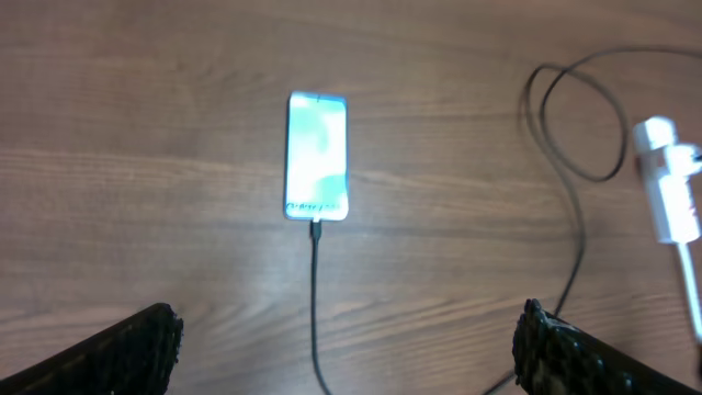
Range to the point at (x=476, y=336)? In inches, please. 17.9 in
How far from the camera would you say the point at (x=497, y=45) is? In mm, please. 572 mm
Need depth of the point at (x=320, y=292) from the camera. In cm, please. 41.5 cm
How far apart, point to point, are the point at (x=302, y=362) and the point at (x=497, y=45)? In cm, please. 54.8 cm
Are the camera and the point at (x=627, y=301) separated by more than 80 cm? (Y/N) N
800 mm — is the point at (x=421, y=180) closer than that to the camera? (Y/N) Y
